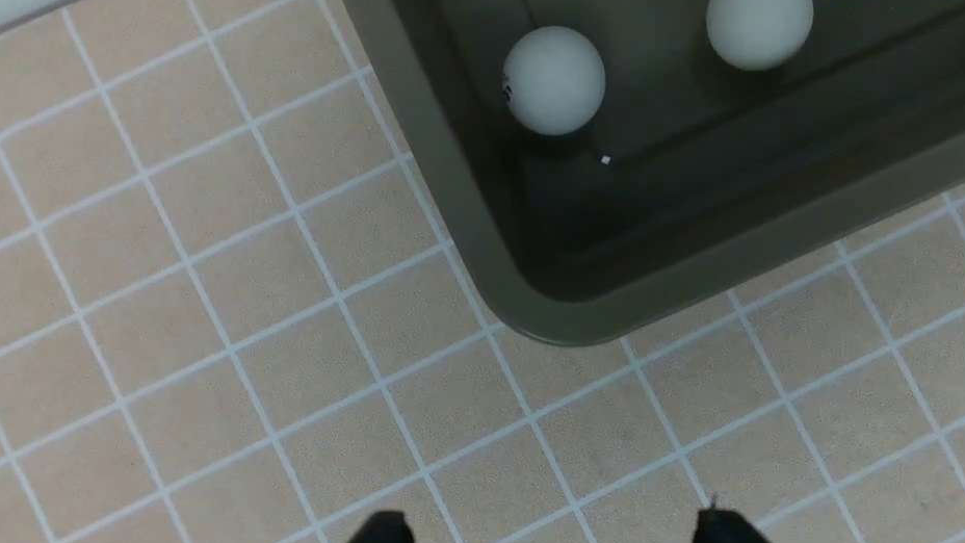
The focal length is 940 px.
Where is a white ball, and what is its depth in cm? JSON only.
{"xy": [759, 10], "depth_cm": 35.2}
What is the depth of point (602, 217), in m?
0.385
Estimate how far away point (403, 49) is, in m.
0.299
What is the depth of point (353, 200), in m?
0.384
